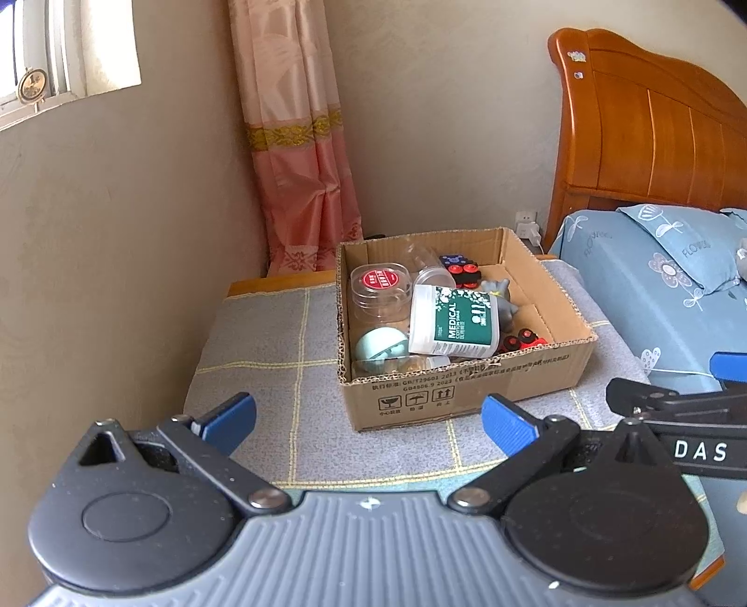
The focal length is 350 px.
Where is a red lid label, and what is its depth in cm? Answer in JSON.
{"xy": [379, 285], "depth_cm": 41.5}
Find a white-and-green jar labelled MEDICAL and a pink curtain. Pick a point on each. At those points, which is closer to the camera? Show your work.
White-and-green jar labelled MEDICAL: at (455, 321), depth: about 31.4 cm
Pink curtain: at (299, 154), depth: about 70.8 cm
Comparison: 31.4 < 70.8
Closer to the camera: white-and-green jar labelled MEDICAL
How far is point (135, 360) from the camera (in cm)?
35.2
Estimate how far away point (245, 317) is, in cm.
46.9
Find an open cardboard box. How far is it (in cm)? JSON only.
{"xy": [461, 387], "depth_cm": 29.7}
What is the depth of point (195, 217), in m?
0.524
